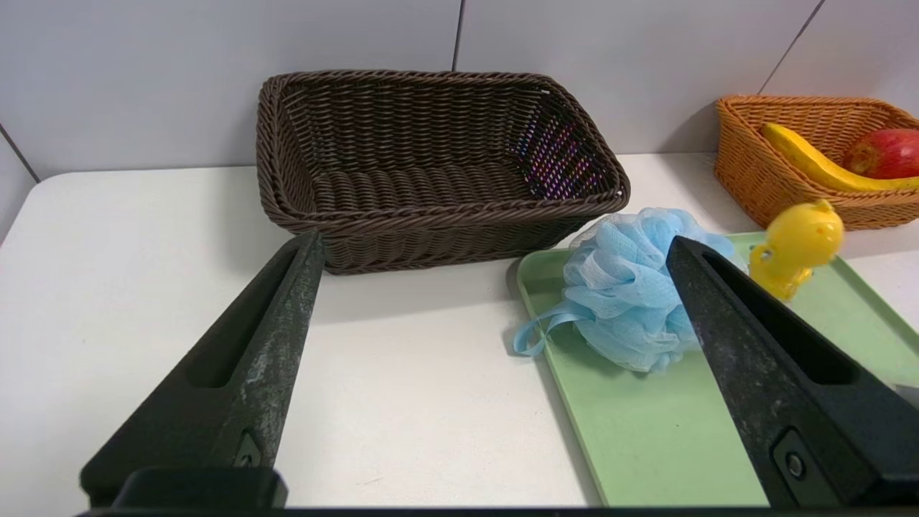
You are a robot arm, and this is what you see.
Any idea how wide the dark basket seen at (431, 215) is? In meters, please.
The dark basket seen at (431, 215): about 0.190 meters.
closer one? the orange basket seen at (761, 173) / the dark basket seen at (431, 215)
Pretty sure it's the dark basket.
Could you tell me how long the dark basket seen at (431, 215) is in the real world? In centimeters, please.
It measures roughly 29.5 centimeters.
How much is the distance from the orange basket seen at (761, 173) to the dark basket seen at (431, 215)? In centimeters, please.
Close to 40.4 centimeters.
